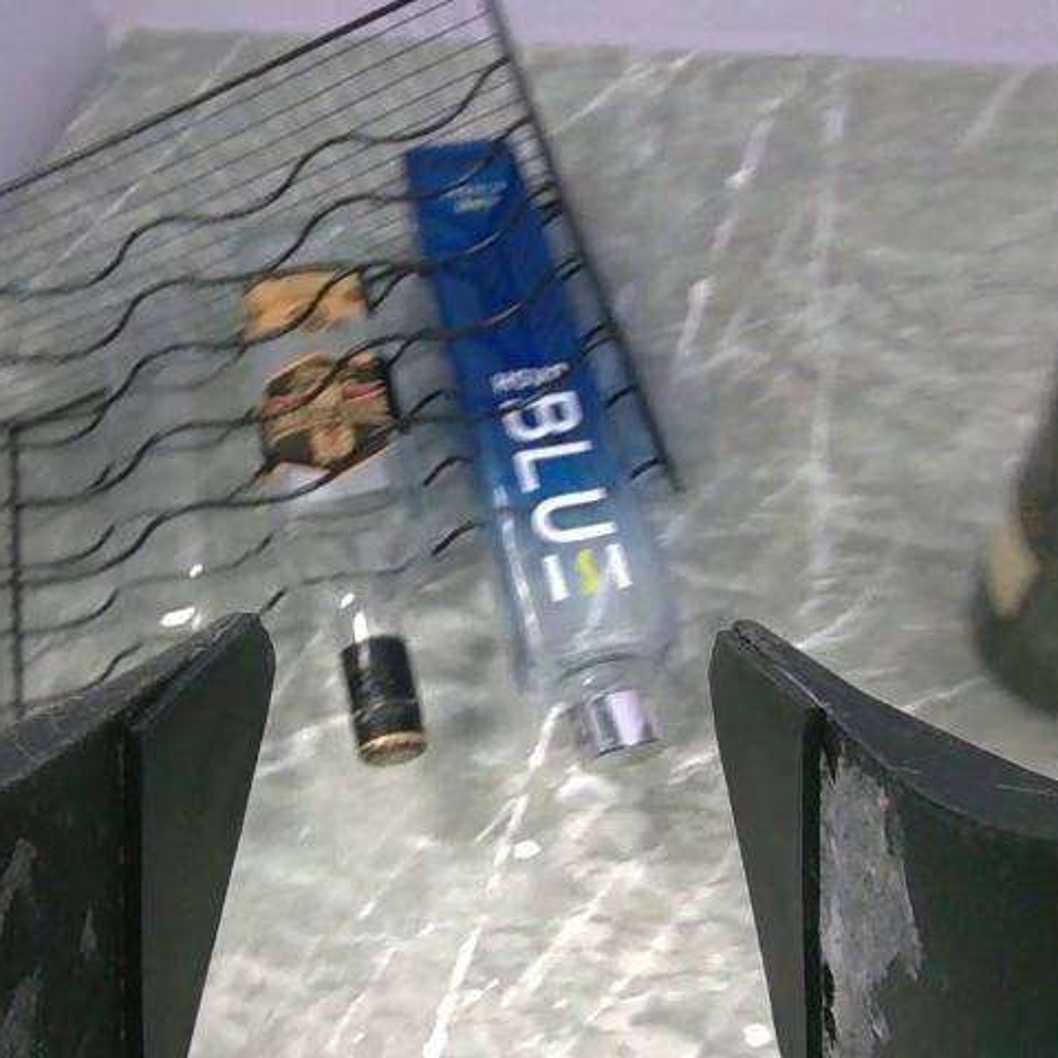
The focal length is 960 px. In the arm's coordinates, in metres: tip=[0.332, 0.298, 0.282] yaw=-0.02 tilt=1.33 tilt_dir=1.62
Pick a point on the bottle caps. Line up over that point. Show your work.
Bottle caps: at (382, 695)
Where the gripper would land: (697, 856)
Offset right in the picture: about -0.109 m
Offset up in the picture: about 0.055 m
Picture right, in the arm's axes = (cos(yaw), sin(yaw)) = (cos(-0.02), sin(-0.02)) = (1.000, -0.020)
Picture up, in the arm's axes = (-sin(yaw), cos(yaw)) = (0.020, 1.000)
Move = offset right * picture right + offset up * picture up = -0.109 * (1.000, -0.020) + 0.055 * (0.020, 1.000) = (-0.108, 0.057) m
Goal = tip + move = (0.332, 0.298) + (-0.108, 0.057) = (0.224, 0.355) m
Distance to move = sqrt((-0.108)^2 + 0.057^2) = 0.122 m
Lined up already (within 0.02 m)? 0.122 >= 0.02, so no
